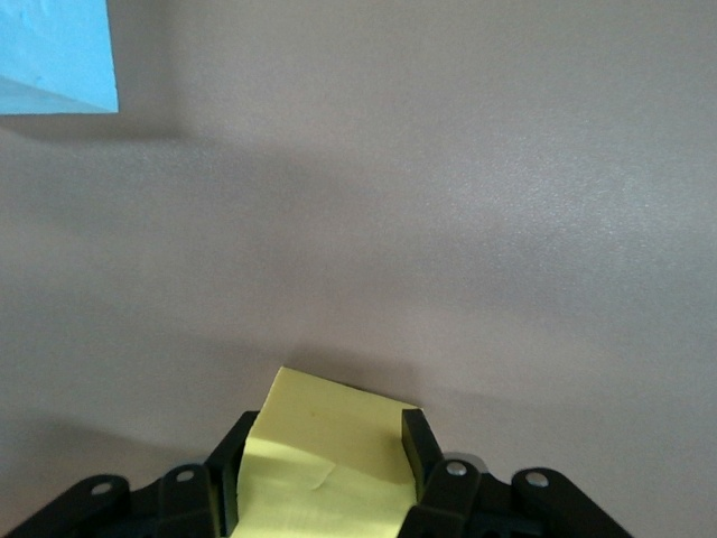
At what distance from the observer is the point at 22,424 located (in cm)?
18.6

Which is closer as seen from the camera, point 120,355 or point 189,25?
point 189,25

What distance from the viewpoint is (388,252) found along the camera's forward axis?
0.561 ft

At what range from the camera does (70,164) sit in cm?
16.6

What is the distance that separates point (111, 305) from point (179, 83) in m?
0.092

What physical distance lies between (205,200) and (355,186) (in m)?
0.059

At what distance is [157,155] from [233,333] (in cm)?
7.6

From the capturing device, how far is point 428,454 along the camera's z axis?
4.93 inches

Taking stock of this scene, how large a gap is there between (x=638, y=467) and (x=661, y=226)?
0.344 feet

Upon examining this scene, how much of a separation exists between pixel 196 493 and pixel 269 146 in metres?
0.118

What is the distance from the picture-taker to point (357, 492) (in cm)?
12.6

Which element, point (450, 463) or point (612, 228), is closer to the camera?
point (450, 463)

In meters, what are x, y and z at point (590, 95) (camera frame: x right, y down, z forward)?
(0.086, -0.065, 0.160)

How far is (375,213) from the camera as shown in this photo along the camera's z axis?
16.8 centimetres

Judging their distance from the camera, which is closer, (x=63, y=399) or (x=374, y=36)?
(x=374, y=36)

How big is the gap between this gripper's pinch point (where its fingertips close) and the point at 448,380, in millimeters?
52

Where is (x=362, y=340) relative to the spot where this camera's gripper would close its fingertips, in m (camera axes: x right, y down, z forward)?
(0.011, -0.031, 0.014)

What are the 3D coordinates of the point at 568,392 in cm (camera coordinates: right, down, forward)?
(8.7, 5.1, 18.1)

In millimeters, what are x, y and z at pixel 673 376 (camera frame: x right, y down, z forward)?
(131, 44, 179)

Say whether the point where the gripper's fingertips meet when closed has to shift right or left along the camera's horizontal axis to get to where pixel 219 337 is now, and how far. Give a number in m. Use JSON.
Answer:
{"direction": "left", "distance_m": 0.048}

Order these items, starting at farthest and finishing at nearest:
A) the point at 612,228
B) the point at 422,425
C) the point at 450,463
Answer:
the point at 612,228
the point at 422,425
the point at 450,463

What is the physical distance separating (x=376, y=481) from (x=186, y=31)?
16.7 centimetres

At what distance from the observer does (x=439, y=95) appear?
160 mm

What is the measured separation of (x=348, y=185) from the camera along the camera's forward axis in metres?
0.167

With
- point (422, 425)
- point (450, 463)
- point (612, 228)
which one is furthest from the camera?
point (612, 228)

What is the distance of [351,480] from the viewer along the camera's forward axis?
0.415 feet

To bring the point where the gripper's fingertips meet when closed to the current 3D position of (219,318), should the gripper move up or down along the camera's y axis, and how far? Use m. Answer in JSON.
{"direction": "up", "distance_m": 0.040}
